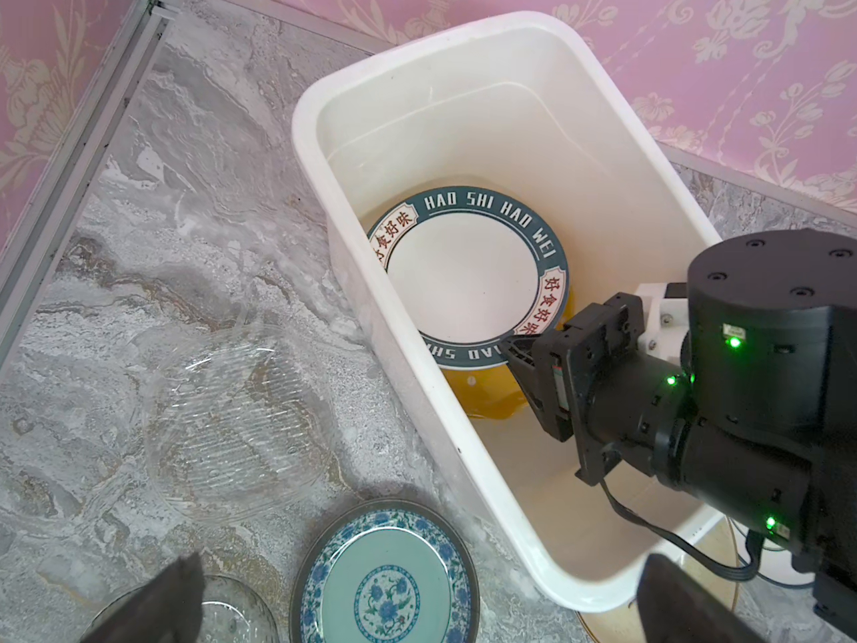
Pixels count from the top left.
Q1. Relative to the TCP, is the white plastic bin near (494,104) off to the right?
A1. Yes.

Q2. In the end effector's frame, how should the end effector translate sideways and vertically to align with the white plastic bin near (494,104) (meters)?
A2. Right: 0.068 meters and up: 0.072 meters.

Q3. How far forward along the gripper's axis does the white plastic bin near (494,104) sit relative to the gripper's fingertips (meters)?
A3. 0.354 meters.

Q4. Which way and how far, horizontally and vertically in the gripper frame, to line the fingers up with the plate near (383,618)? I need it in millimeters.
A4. Left: 27 millimeters and down: 276 millimeters.

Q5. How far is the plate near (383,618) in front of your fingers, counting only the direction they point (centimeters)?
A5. 16.5 centimeters.

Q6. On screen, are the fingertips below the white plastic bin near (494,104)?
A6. Yes.

